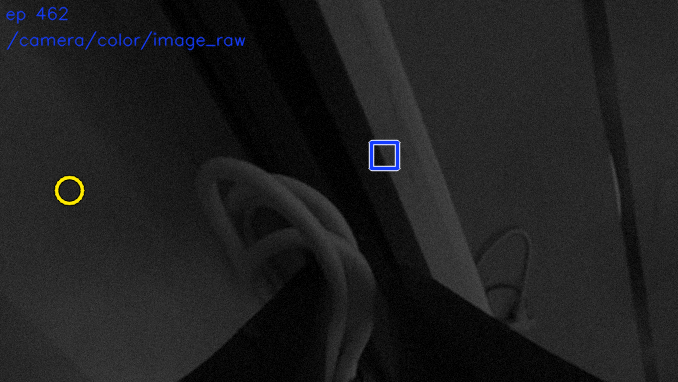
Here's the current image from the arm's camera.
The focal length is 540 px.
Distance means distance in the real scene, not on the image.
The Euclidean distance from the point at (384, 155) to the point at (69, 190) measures 6.4 cm.
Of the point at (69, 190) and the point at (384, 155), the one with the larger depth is the point at (384, 155).
